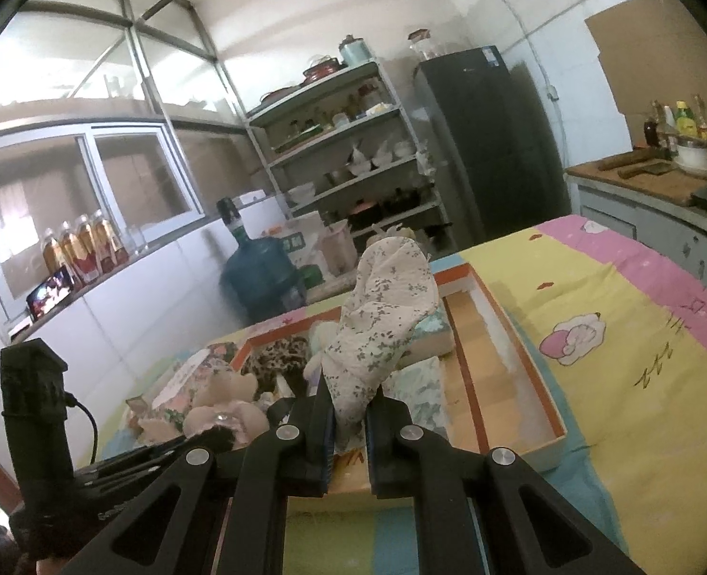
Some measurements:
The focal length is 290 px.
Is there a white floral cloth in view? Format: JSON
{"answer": true}
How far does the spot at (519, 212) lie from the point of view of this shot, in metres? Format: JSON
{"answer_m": 1.63}
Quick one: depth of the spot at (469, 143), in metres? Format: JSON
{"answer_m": 1.50}
